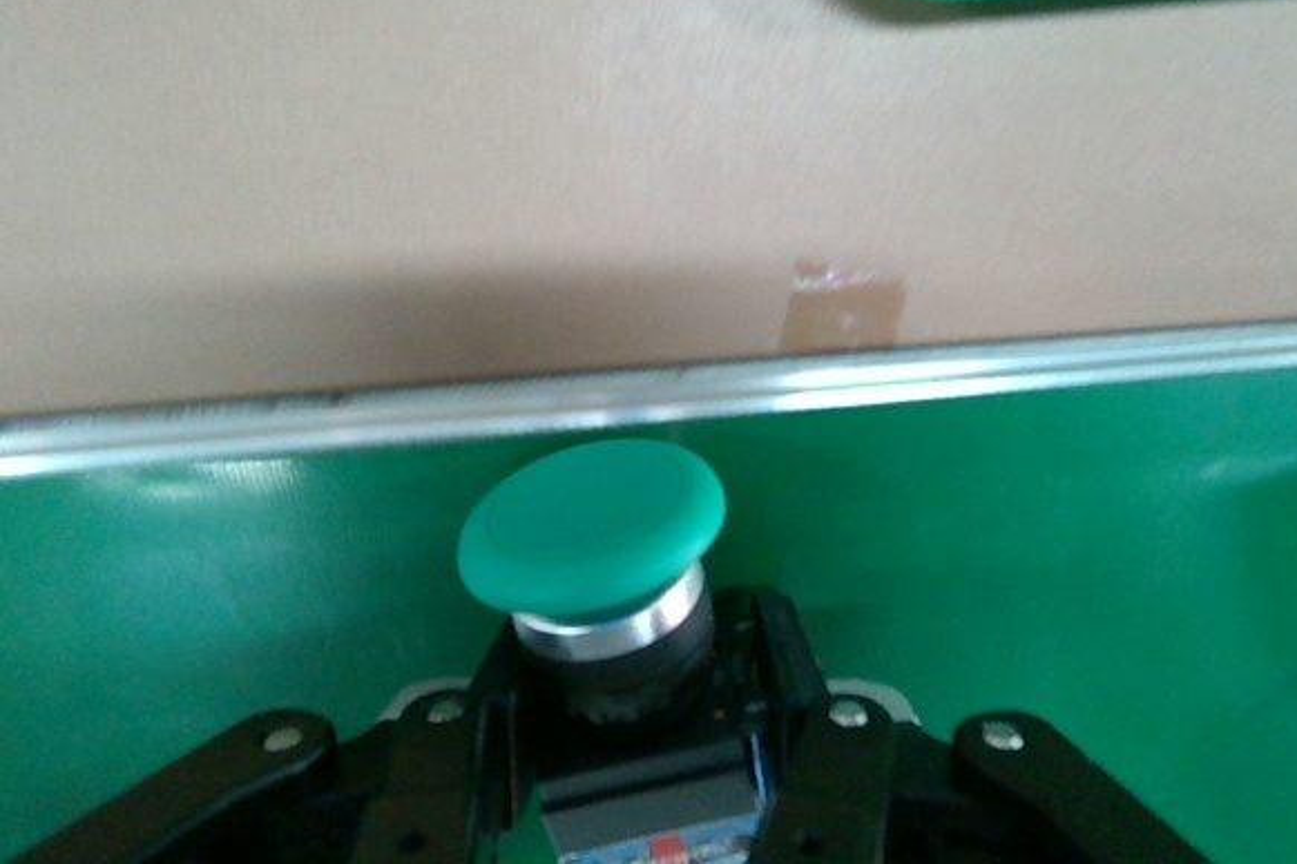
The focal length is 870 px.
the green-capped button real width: 1.6 inches
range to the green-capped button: 5.0 inches
